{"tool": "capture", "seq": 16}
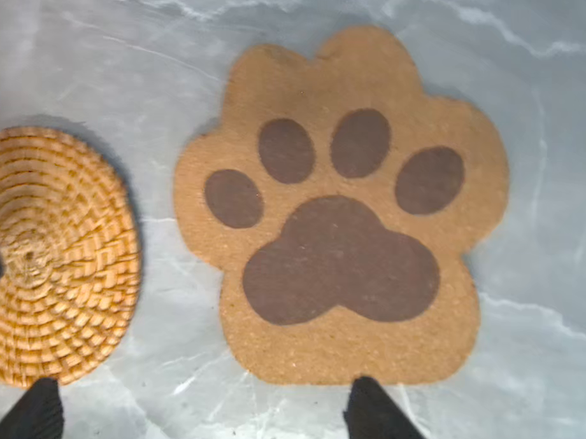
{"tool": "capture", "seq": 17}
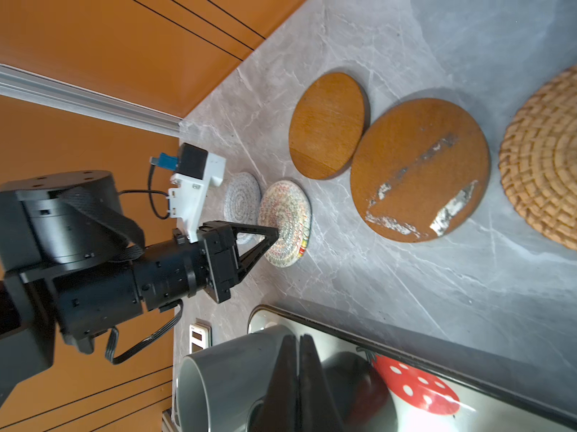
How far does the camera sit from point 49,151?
0.551 meters

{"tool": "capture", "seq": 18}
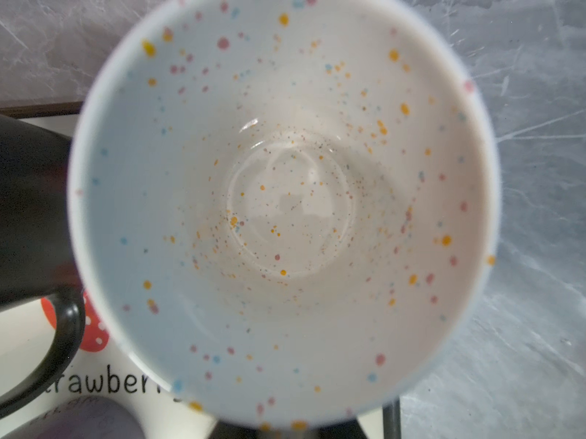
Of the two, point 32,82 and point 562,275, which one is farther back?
Point 32,82

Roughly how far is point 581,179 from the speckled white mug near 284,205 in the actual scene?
0.169 meters

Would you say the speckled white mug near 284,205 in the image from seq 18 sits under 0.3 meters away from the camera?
Yes

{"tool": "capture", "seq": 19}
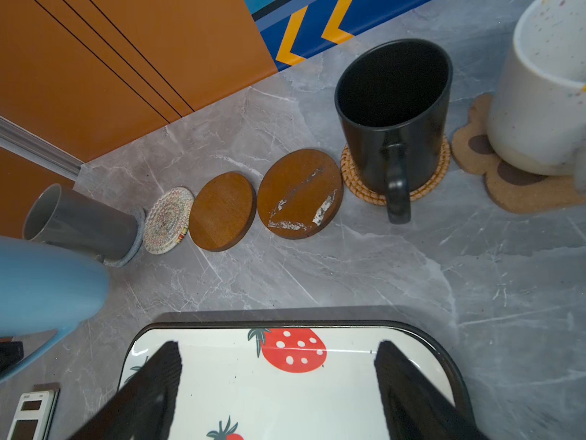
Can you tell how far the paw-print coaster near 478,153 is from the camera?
0.234 meters

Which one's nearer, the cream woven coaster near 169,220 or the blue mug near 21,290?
The blue mug

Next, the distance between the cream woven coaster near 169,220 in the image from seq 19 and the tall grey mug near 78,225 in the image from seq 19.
0.113 meters

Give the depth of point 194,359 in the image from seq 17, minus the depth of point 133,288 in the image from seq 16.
0.063 meters

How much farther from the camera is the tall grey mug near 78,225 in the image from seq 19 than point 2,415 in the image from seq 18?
0.218 meters

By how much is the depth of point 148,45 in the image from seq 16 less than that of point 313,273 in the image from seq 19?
0.098 meters

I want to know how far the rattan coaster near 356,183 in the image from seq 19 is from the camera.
0.274 meters

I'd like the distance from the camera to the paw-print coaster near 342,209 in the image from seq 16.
0.163 meters

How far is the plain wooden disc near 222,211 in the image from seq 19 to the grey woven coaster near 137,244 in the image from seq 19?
0.178 meters

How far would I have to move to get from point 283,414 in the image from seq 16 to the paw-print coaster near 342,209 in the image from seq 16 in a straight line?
0.079 meters

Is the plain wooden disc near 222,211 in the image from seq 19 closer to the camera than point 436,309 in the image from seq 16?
No

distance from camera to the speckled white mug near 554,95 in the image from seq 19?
0.145 meters

